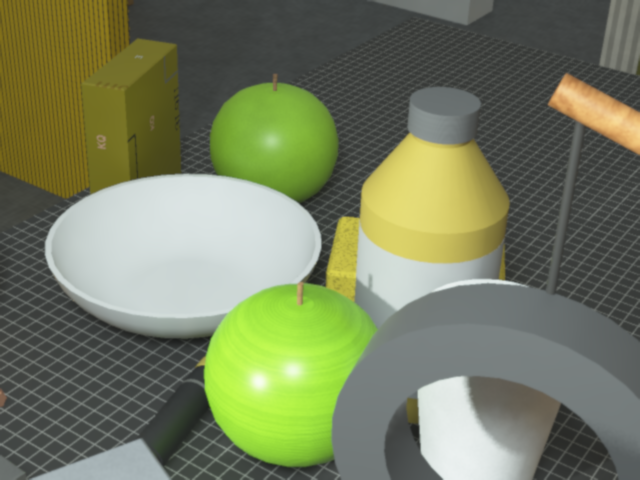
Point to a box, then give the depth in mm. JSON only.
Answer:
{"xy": [133, 116], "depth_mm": 619}

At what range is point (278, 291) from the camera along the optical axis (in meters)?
0.468

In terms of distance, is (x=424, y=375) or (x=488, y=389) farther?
(x=488, y=389)

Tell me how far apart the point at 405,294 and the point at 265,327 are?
0.066 m

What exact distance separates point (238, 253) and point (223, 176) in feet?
0.159

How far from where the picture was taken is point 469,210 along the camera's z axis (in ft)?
1.499

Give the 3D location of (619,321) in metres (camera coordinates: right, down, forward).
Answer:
(0.163, 0.044, 0.586)

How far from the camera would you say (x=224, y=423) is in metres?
0.458

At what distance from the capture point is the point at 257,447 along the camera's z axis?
45.3 centimetres

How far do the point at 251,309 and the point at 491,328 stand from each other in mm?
164

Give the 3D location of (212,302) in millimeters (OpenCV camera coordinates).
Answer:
(-58, 34, 580)

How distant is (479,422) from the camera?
0.428 m

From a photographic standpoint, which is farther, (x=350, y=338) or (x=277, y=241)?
(x=277, y=241)

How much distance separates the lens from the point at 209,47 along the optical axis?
257.5 centimetres

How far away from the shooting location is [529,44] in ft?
8.759

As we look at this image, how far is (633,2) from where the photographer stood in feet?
7.463

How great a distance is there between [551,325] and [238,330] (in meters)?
0.171

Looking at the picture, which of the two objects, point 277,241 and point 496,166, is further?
point 496,166
